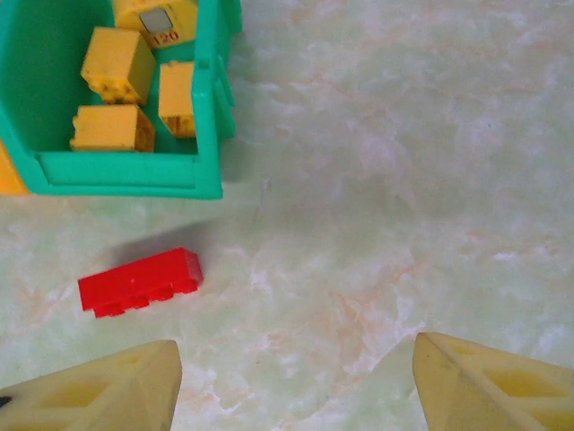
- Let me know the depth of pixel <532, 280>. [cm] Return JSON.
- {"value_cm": 22.2}
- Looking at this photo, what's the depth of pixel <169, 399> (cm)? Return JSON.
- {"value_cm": 8.7}
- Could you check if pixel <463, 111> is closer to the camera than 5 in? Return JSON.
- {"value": false}
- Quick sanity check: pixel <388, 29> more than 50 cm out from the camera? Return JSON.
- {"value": false}
